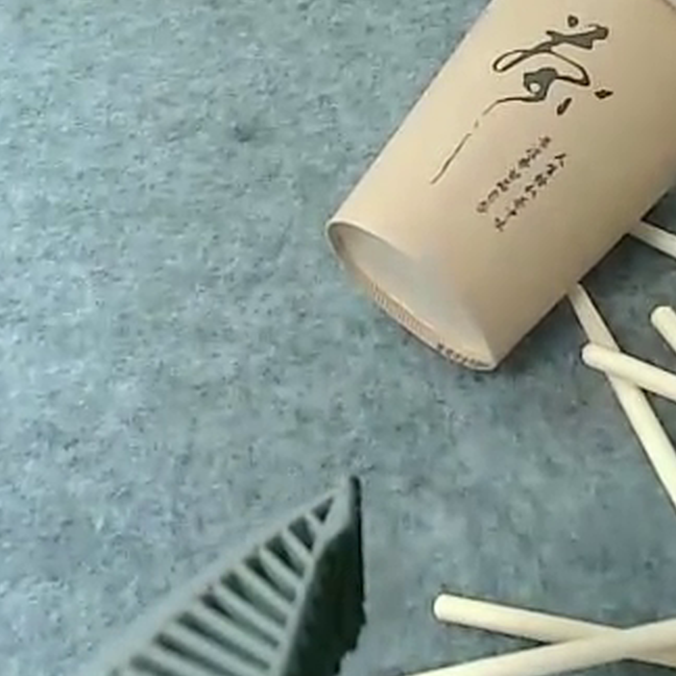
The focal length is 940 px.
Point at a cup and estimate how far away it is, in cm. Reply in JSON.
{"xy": [539, 147], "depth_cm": 19.1}
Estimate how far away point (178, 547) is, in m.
0.218
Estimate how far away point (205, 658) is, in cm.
9.1
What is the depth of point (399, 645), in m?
0.198
